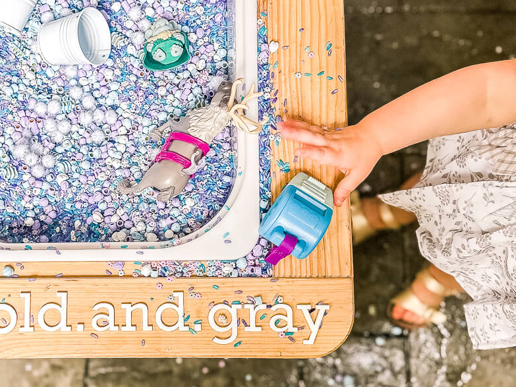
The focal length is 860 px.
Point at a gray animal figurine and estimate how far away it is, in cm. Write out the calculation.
Location: (192, 142)
Opposite edges: (121, 193), (252, 84)
Apparent size = √((252 − 121)² + (193 − 84)²) = 170 px
Actual size ≈ 15.3 cm
Depth = focal length × actual size / apparent size = 860 × 15.3 / 170 = 77.4 cm
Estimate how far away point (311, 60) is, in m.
0.76
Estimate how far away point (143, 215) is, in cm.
82.0
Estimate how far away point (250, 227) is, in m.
0.75
